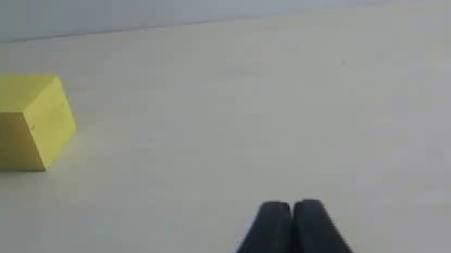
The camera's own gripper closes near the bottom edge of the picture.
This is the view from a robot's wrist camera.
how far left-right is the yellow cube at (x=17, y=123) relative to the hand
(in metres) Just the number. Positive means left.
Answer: 0.211
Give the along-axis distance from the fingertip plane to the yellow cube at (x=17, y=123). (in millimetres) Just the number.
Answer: 296
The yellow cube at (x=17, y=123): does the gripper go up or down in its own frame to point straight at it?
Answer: down
